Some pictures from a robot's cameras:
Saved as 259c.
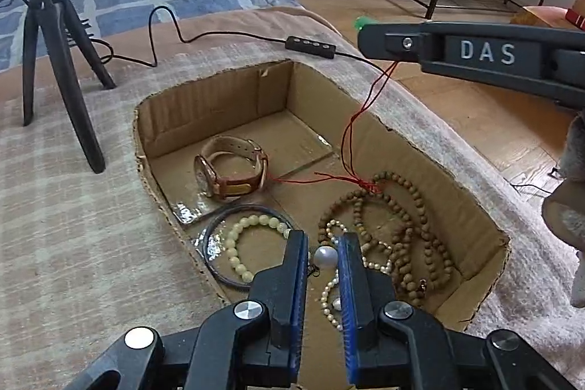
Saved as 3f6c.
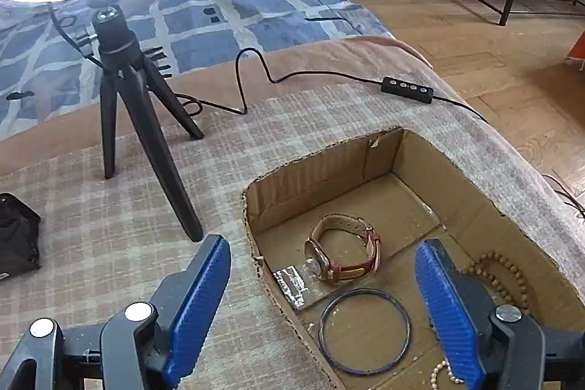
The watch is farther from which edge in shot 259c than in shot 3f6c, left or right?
Right.
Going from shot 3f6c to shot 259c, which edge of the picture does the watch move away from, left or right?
Right.
